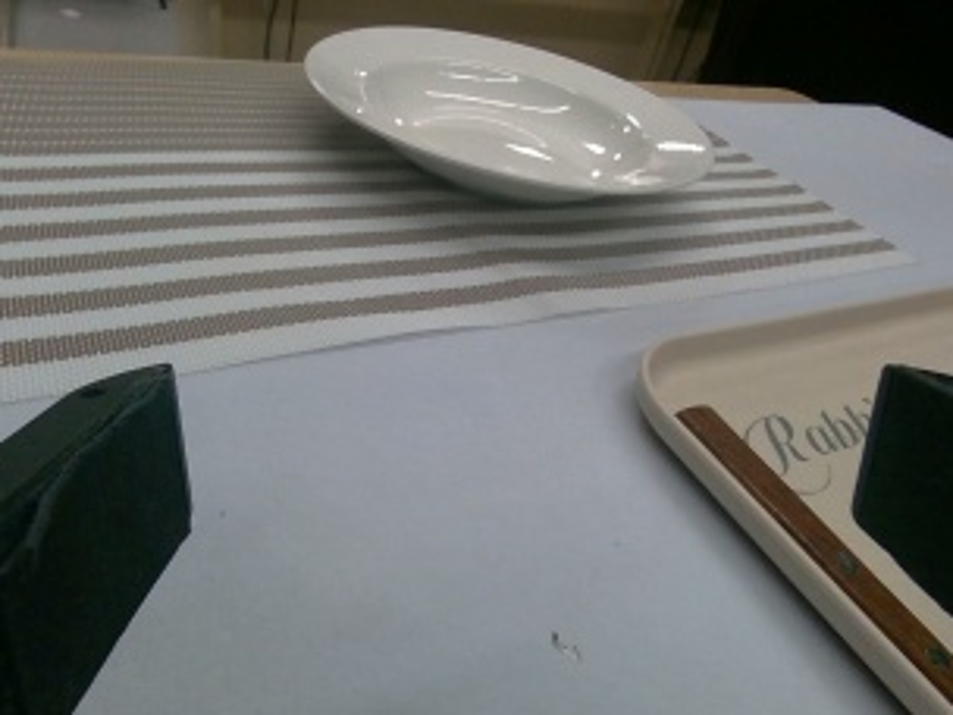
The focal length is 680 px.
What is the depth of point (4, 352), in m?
0.193
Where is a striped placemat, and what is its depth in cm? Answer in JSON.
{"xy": [202, 230], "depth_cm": 25.8}
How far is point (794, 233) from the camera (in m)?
0.379
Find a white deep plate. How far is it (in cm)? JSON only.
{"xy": [506, 117], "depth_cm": 39.7}
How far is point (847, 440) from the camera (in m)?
0.235
